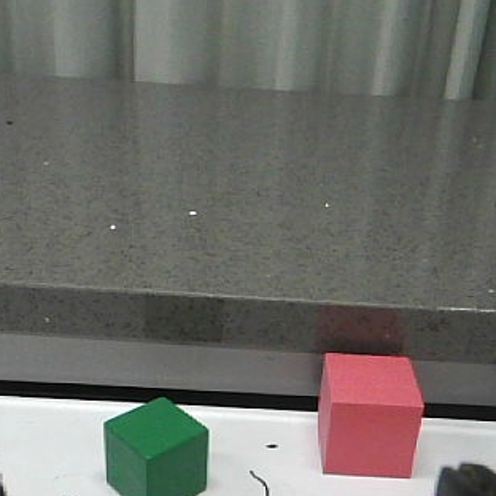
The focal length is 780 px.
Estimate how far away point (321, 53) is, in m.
1.098
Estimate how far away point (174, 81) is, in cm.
109.3
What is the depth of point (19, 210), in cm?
65.8
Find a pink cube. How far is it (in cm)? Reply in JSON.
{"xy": [371, 399], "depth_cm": 49.9}
